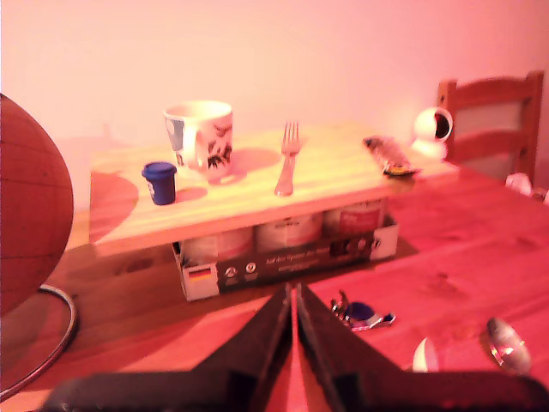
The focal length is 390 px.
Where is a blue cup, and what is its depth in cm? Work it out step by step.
Position in the image: (159, 173)
Opposite edges: (159, 161), (159, 204)
Span in the image = 204 - 161 = 43 px
Real span ~ 4.7 cm
Depth = focal length * real span / span in the image = 390 * 4.7 / 43 = 42.6 cm
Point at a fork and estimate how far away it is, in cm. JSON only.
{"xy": [290, 142], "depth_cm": 60.3}
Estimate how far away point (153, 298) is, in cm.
50.8
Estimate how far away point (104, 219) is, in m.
0.406
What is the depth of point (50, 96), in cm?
62.6
